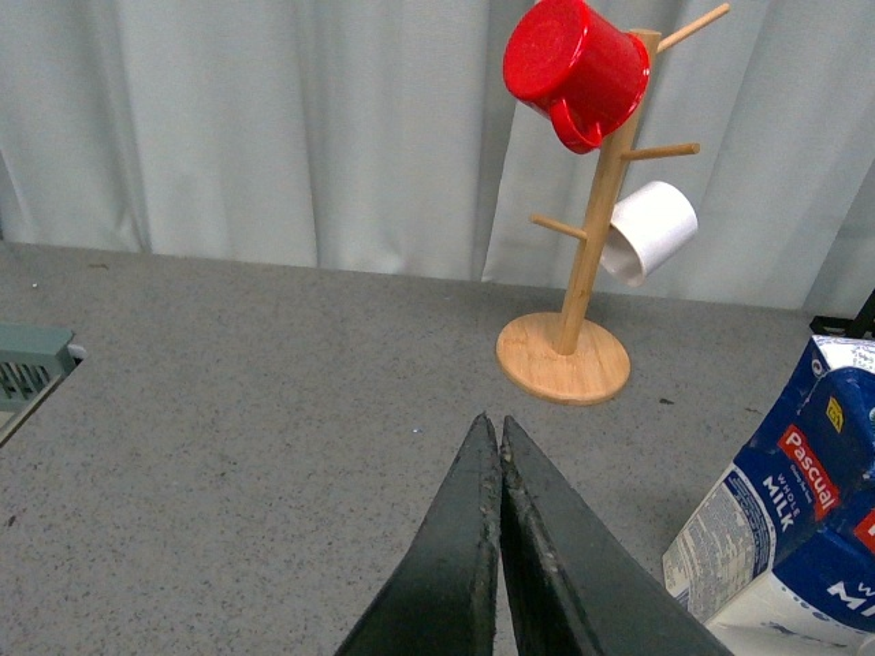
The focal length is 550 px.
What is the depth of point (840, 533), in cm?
22.2
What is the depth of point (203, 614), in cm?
32.6
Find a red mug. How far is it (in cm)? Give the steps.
Position in the image: (581, 71)
Edges: (535, 108), (614, 27)
Size in pixels = √((614 - 535)² + (108 - 27)²) = 113 px
Physical size ≈ 6.7 cm
Distance from the camera = focal length × physical size / size in pixels = 550 × 6.7 / 113 = 32.6 cm
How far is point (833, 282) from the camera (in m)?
0.656
